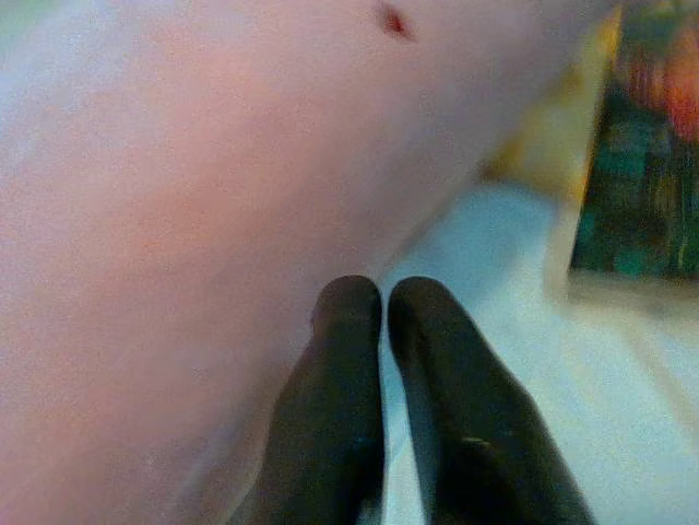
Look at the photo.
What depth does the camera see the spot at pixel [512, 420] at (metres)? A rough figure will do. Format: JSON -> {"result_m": 0.06}
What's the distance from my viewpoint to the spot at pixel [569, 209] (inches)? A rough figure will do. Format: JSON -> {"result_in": 9}
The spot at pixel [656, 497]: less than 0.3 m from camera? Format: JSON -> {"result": true}
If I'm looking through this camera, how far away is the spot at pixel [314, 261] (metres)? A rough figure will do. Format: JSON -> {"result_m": 0.12}
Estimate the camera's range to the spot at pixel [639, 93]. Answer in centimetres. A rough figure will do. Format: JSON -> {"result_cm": 24}
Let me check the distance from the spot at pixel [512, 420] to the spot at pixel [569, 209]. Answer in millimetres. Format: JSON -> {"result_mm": 197}
